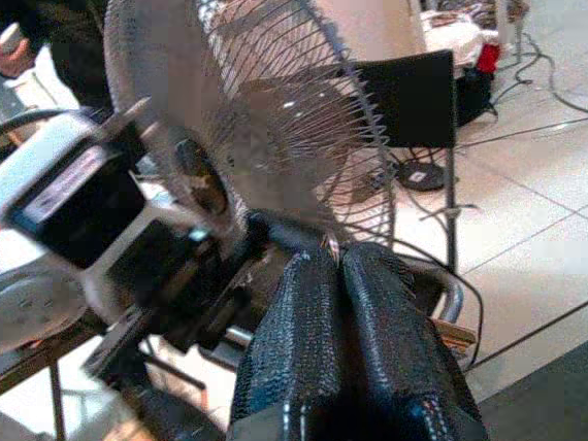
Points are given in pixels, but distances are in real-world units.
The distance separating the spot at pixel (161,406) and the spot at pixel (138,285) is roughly 5cm.
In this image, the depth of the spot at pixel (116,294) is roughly 17cm.
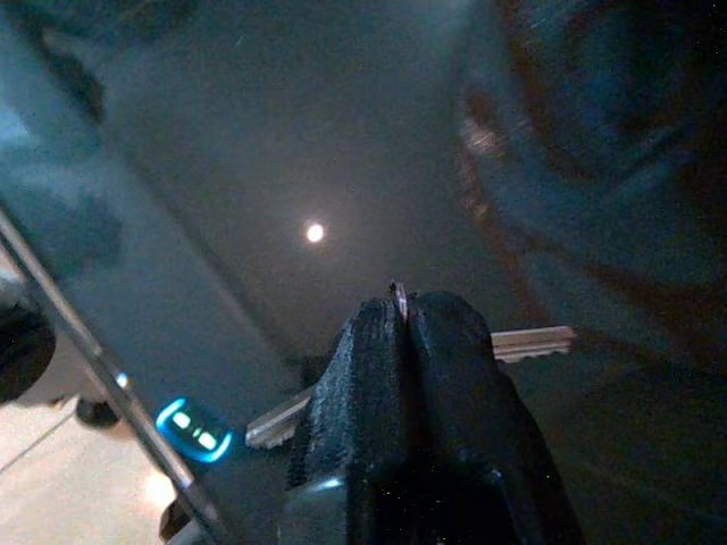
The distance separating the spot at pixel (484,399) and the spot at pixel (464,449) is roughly 1cm.
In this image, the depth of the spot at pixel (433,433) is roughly 6cm.
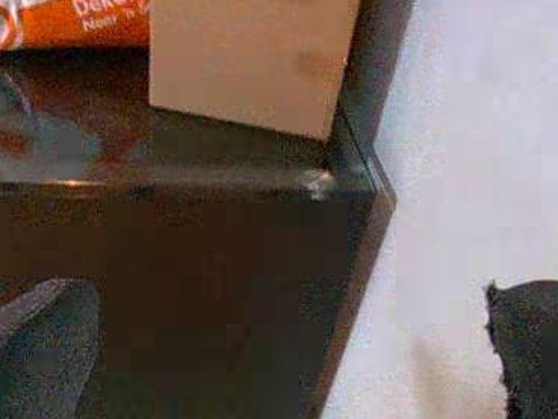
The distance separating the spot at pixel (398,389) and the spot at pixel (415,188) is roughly 16cm.
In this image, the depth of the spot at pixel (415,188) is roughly 47cm.
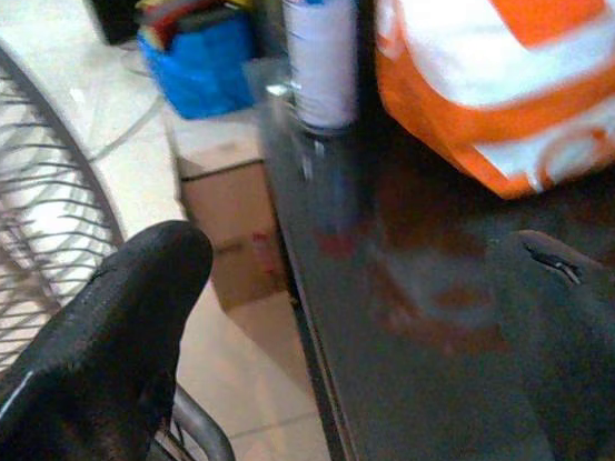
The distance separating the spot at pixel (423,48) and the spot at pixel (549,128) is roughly 11cm.
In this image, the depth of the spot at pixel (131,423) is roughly 7cm.
